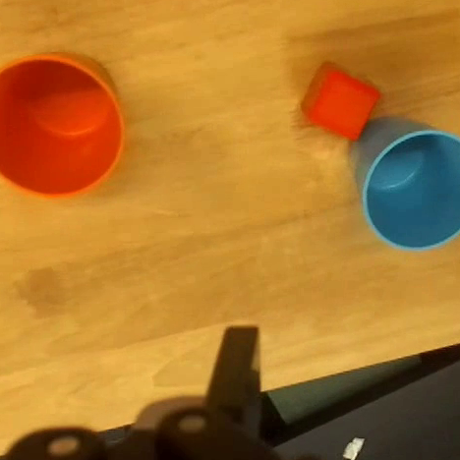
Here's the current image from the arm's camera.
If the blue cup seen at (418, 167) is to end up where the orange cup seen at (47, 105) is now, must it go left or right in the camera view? left
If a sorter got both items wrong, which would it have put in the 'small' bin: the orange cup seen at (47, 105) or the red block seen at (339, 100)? the orange cup
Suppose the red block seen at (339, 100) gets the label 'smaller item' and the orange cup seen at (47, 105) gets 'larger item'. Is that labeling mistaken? no
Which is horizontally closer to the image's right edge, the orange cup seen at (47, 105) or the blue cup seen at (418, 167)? the blue cup
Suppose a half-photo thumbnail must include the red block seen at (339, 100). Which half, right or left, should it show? right
